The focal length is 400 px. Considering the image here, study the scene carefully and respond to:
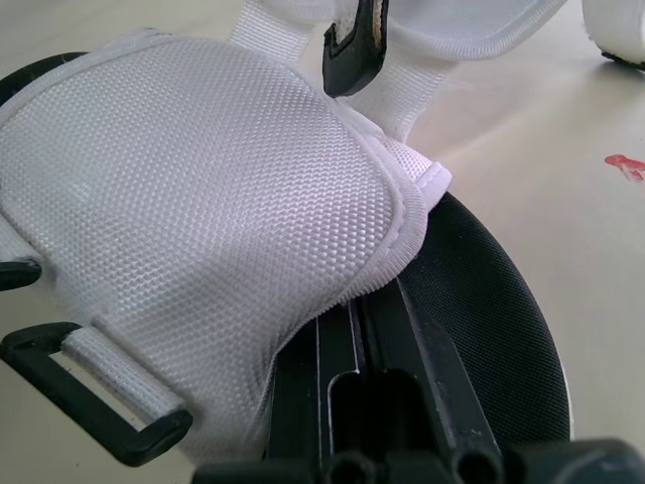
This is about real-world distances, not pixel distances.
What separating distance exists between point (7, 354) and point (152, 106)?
5.1 centimetres

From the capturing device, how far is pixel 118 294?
2.67 inches

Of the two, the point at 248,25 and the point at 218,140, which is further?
the point at 248,25

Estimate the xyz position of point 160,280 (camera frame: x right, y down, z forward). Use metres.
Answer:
(-0.028, 0.006, 0.067)

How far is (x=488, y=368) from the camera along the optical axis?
0.300 feet

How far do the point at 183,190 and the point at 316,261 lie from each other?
0.095ft

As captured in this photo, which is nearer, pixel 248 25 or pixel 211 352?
pixel 211 352

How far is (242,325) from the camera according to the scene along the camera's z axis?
0.06 m

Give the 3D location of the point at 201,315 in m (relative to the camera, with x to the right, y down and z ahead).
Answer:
(-0.020, 0.012, 0.065)

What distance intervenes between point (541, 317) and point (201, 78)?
0.10 meters

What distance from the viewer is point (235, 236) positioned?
6.6 centimetres

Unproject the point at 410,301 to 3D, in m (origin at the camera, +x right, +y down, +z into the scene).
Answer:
(0.015, 0.010, 0.067)

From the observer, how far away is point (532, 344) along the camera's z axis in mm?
93

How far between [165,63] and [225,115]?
1.8cm

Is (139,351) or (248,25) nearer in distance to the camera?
(139,351)

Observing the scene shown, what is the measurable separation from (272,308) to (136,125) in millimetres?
47

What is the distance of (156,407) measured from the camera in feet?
0.20

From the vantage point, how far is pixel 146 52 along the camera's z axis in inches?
3.26

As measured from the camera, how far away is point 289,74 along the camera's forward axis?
0.292 feet

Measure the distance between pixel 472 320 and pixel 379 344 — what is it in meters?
0.04

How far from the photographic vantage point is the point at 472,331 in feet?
0.32
